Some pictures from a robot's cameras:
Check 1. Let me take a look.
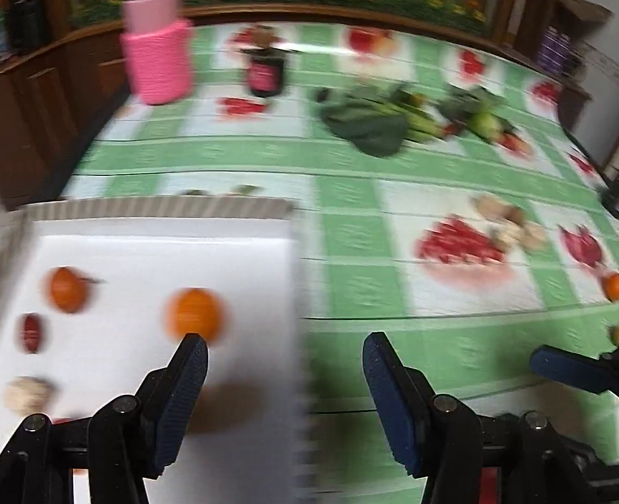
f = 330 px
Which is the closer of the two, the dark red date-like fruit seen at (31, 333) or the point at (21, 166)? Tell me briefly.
Pretty sure it's the dark red date-like fruit seen at (31, 333).
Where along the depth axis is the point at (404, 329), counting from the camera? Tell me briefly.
Depth: 0.205 m.
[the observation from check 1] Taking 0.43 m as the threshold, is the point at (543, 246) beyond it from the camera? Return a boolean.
false
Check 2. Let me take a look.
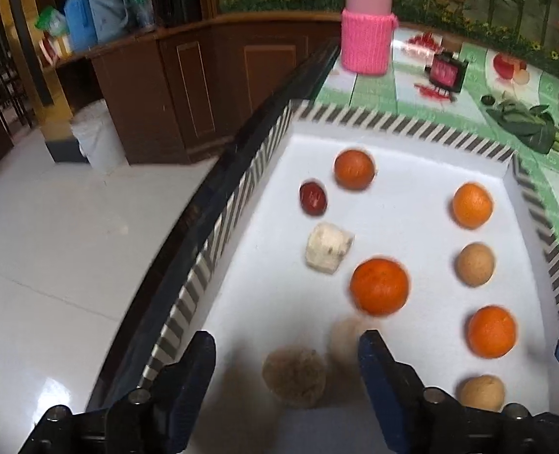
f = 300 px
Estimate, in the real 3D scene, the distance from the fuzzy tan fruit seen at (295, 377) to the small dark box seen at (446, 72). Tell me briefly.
It's about 0.472 m.
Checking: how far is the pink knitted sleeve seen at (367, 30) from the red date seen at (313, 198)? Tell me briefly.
Estimated: 0.323 m.
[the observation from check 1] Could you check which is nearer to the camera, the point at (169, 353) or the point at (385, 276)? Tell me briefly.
the point at (169, 353)
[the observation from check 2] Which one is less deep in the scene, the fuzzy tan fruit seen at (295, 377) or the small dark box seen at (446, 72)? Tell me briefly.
The fuzzy tan fruit, it seems.
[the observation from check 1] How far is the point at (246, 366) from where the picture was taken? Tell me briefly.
That's 0.176 m.
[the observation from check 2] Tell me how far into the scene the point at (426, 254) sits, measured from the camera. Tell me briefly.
Roughly 0.184 m from the viewpoint.
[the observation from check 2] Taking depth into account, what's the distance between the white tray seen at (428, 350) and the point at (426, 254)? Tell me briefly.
Roughly 0.068 m.
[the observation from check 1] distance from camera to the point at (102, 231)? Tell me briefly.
It's 0.216 m away.
